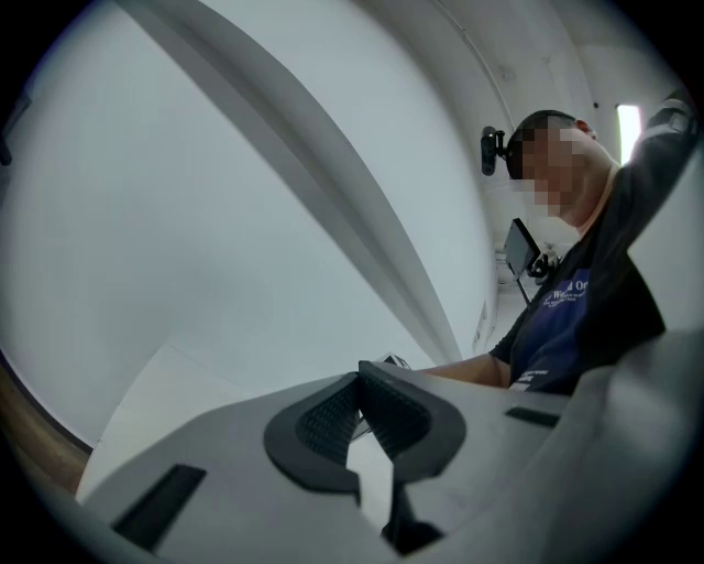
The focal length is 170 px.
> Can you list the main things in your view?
Gripper jaws, a person, a head-mounted device, a dark screen, white walls
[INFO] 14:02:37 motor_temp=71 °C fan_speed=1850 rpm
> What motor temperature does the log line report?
71 °C
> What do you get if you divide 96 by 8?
12
> Which is closer to the camera if you compare the white wall at pixel column 220, row 220 and the spot at column 495, row 209?
The nearer one is the white wall at pixel column 220, row 220.
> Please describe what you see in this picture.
A fisheye view past a gripper's dark textured jaws shows a person in a dark printed shirt and headgear, with a blurred-out face, in a white-walled room.
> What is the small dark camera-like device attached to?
It is attached to the front of the headgear on the person's head.
> Is the spot at column 288, row 227 further away from the camera than the spot at column 432, row 289? Answer yes or no.
No
